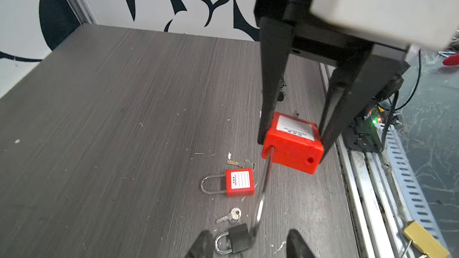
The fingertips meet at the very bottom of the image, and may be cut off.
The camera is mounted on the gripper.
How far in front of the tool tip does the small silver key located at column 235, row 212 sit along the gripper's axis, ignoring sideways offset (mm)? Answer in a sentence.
Along where the gripper points, the separation between its tips and the small silver key located at column 235, row 212 is 163 millimetres.
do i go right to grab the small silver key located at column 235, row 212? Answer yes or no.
no
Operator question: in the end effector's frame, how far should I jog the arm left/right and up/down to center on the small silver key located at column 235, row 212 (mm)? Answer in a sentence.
To line the gripper up with the small silver key located at column 235, row 212 in its own frame, it should move 17 millimetres left and 162 millimetres down.
